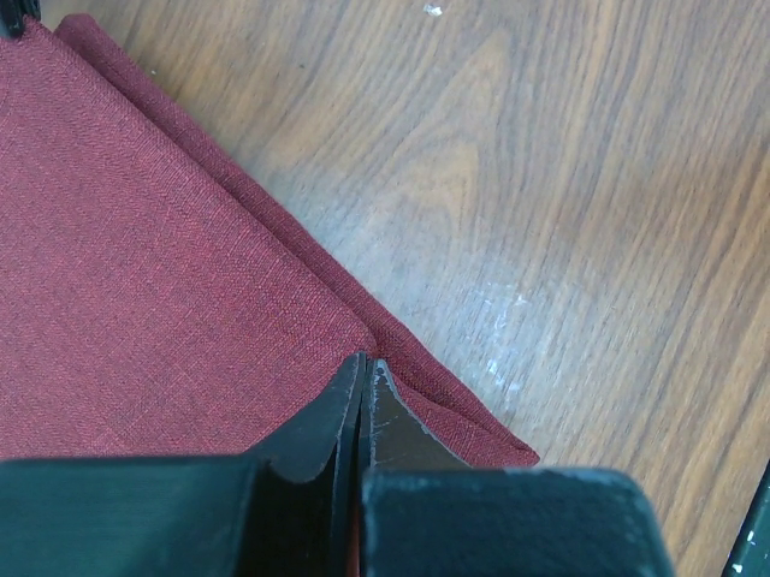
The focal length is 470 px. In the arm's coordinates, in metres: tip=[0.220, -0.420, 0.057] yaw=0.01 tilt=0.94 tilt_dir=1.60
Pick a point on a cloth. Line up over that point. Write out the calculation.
Cloth: at (175, 315)
Where the gripper would land: (373, 362)
Gap right in the image ~ -0.075 m
Gap up in the image ~ 0.018 m
Image right, in the arm's axes = (cos(yaw), sin(yaw)) = (cos(0.01), sin(0.01)) = (1.000, 0.010)
Image up, in the arm's axes = (-sin(yaw), cos(yaw)) = (-0.010, 1.000)
Move = gap right * image right + gap up * image up = -0.075 * (1.000, 0.010) + 0.018 * (-0.010, 1.000) = (-0.075, 0.017) m
Target = tip + move = (0.220, -0.420) + (-0.075, 0.017) = (0.145, -0.403) m
Distance to move = sqrt((-0.075)**2 + 0.017**2) = 0.077 m
Lined up before moving (within 0.02 m)? 0.077 >= 0.02, so no
